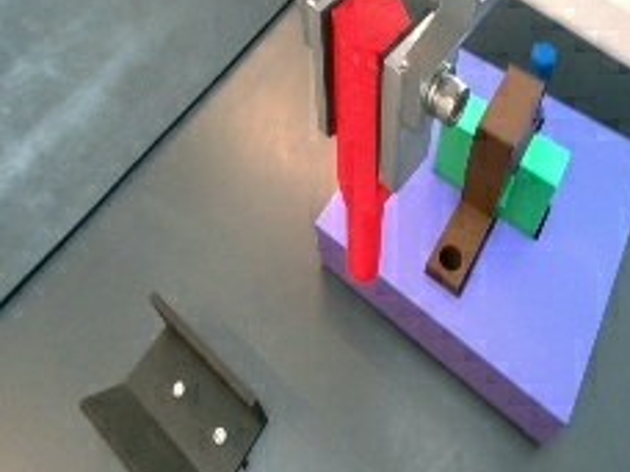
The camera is 14.6 in above the tabletop.
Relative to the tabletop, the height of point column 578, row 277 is 2.1 in.
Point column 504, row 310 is 2.1 in above the tabletop.
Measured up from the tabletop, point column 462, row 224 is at 2.5 in.
